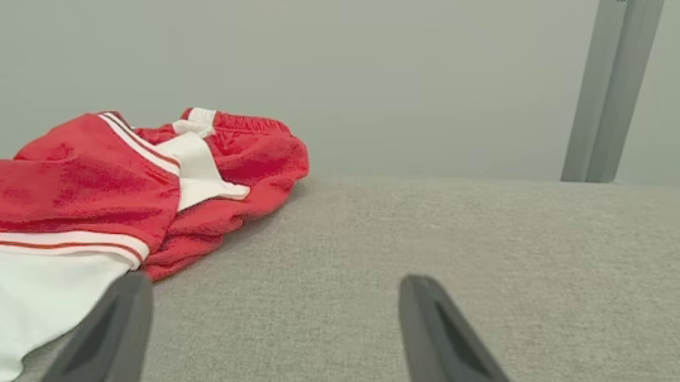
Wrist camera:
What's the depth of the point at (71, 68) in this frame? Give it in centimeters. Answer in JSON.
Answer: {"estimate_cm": 73.0}
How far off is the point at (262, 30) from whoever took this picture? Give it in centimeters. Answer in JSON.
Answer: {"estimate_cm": 72.1}
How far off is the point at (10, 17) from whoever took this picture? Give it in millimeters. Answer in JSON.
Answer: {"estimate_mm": 701}
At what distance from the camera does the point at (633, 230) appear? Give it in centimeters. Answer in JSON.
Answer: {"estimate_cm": 41.2}
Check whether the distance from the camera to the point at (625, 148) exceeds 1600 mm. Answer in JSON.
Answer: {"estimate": false}
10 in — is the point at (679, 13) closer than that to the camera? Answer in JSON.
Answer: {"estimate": false}
